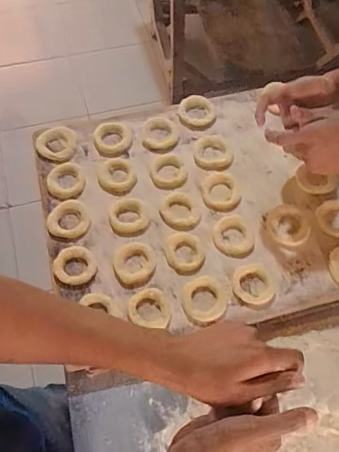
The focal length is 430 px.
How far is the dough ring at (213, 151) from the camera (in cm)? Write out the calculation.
Edges: (193, 155), (233, 155)
Real span ~ 7.1 cm
Apparent span = 233 - 193 = 40 px
Distance from the camera = focal length * real span / apparent span = 430 * 7.1 / 40 = 76.3 cm
